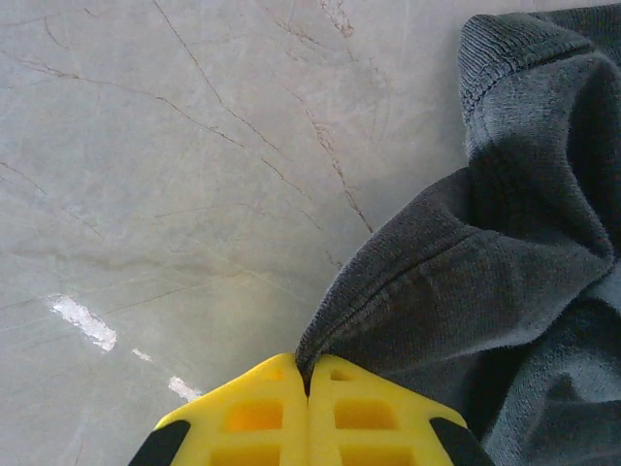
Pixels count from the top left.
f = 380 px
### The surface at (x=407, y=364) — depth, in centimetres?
9.5

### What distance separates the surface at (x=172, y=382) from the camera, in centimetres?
12.0

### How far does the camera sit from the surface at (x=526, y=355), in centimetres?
11.9

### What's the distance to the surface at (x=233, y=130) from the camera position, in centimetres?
10.8

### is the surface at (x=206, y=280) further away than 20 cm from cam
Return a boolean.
False

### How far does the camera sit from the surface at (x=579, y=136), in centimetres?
11.6

